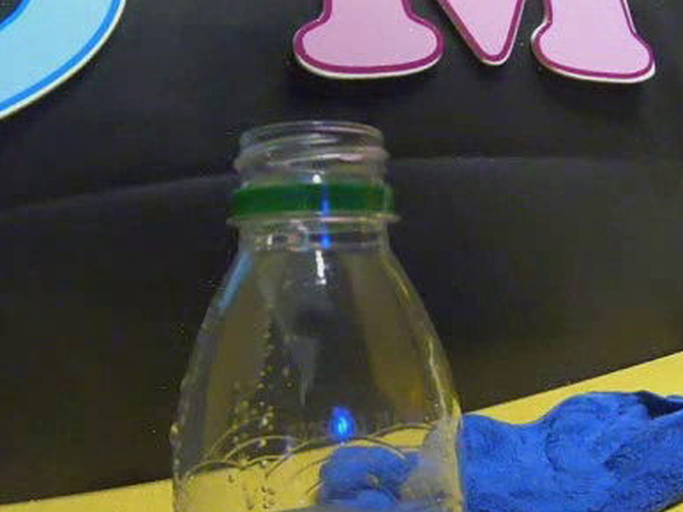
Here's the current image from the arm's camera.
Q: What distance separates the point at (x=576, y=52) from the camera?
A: Approx. 41.6 cm
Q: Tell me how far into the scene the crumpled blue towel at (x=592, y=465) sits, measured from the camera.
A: Approx. 31.4 cm
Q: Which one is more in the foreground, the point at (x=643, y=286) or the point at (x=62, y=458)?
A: The point at (x=62, y=458)
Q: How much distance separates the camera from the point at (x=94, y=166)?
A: Approx. 33.1 cm
